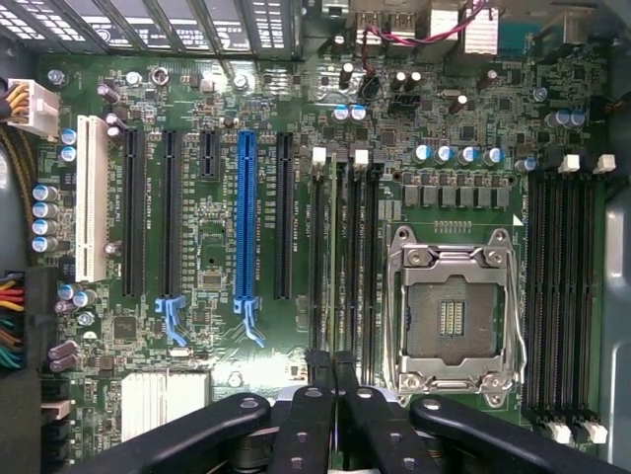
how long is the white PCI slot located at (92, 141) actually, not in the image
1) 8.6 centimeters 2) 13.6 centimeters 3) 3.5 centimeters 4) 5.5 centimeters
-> 1)
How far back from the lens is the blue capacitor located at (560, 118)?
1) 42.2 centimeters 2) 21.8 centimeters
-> 2)
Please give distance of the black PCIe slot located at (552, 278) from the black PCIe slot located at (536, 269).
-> 1.1 centimeters.
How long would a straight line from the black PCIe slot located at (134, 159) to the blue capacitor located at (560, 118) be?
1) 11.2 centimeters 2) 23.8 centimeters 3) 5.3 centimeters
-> 2)
